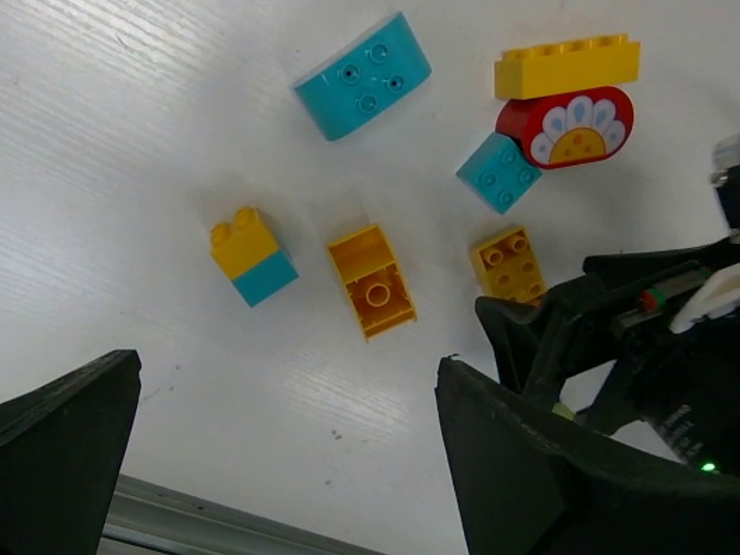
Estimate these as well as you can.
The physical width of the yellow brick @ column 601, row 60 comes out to 2.4 cm.
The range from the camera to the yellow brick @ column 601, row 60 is 27.8 cm.
